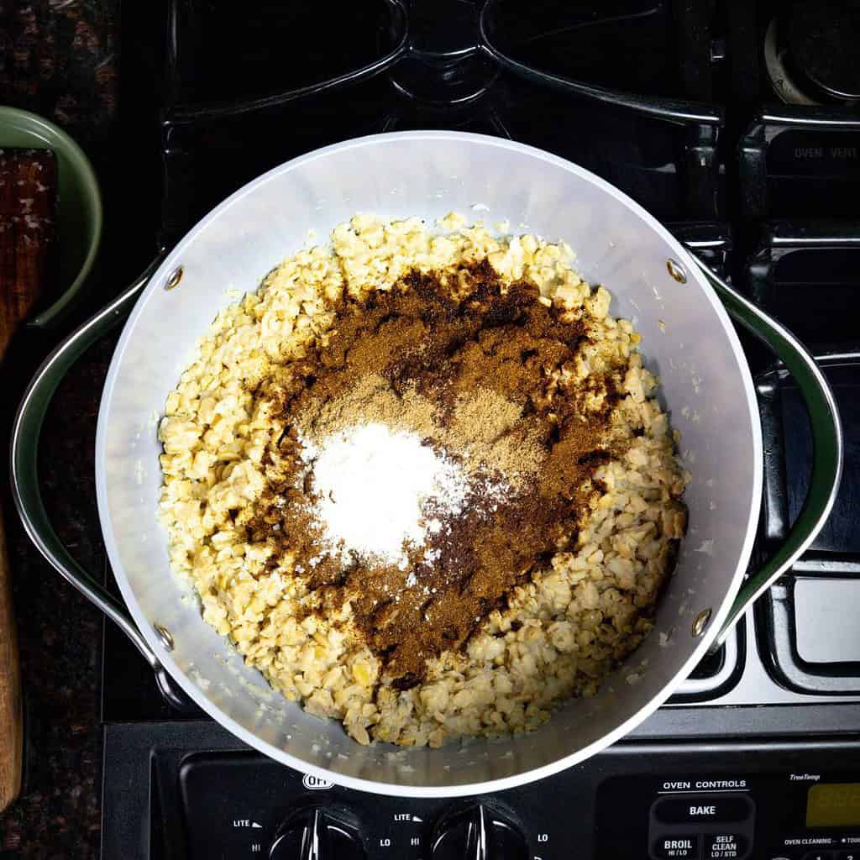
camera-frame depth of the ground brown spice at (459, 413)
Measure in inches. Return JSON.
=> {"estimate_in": 22.1}
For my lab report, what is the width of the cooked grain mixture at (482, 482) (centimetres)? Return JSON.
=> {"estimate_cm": 22.5}
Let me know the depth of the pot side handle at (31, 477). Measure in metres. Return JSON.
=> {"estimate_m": 0.523}
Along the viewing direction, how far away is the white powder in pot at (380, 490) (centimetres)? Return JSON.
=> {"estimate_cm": 55.9}
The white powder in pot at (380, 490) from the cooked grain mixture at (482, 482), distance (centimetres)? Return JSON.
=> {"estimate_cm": 4.5}
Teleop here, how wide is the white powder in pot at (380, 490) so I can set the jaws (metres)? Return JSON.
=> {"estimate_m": 0.065}
